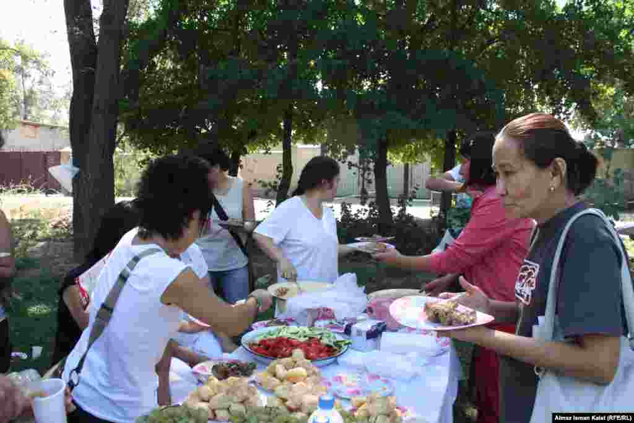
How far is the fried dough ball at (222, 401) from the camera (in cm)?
172.8
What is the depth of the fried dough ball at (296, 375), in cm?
199.4
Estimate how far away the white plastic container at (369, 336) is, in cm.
254.9
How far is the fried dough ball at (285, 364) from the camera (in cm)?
209.2
